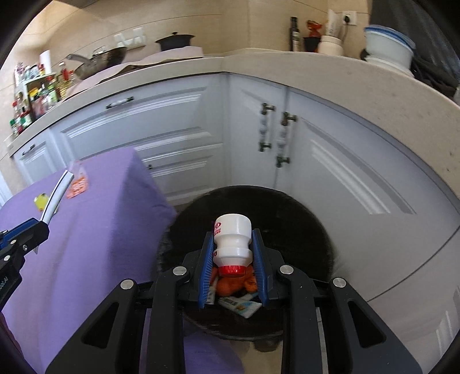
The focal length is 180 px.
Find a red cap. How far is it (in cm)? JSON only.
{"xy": [230, 270], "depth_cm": 9.6}
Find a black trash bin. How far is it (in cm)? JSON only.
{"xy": [289, 229], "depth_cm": 33.3}
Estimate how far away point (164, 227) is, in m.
0.417
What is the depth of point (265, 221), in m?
0.363
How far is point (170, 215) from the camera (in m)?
0.459
